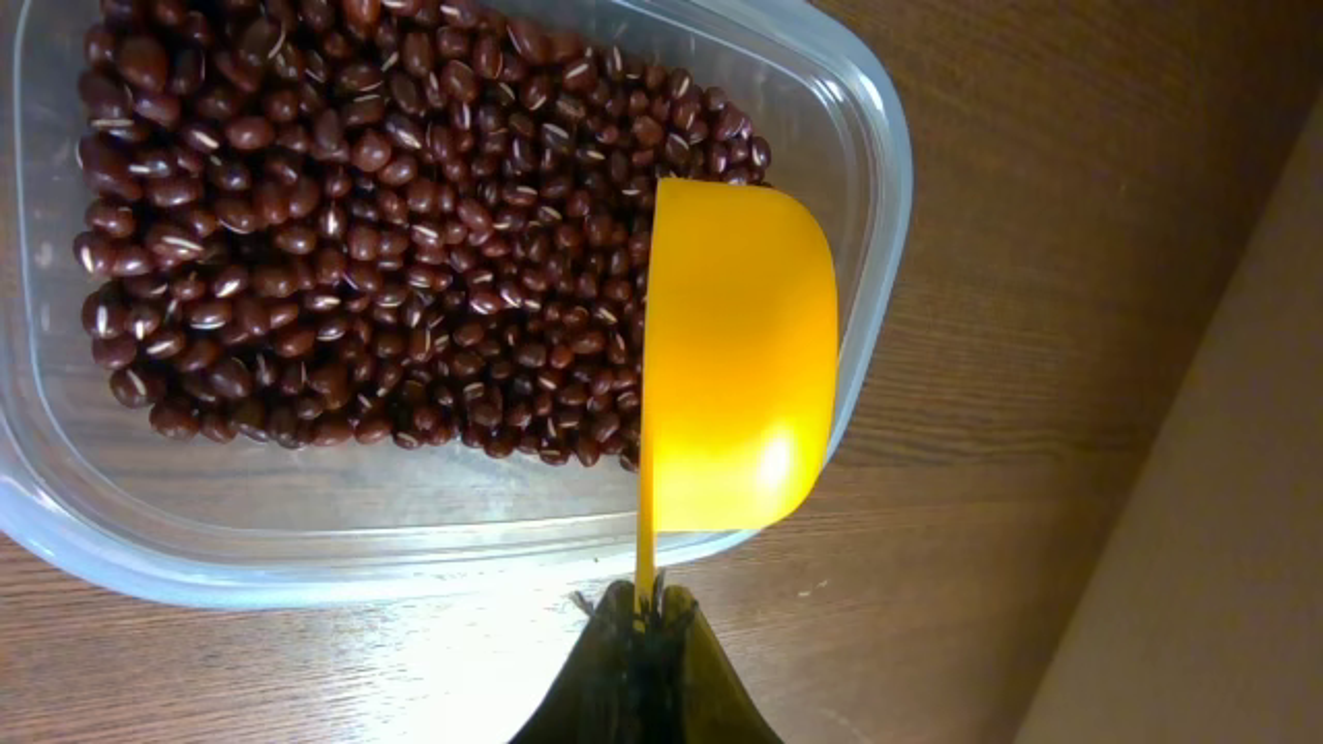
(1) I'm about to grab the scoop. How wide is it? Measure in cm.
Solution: 3.1 cm
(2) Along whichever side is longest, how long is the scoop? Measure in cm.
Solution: 5.7 cm
